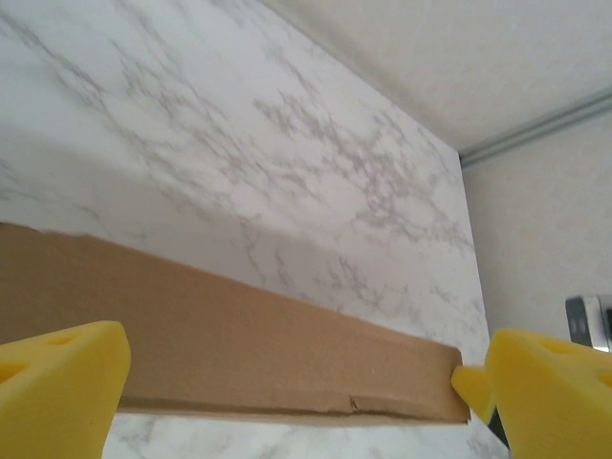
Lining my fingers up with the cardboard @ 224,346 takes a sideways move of 1.4 inches to the left.
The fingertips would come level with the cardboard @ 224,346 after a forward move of 1.6 inches.
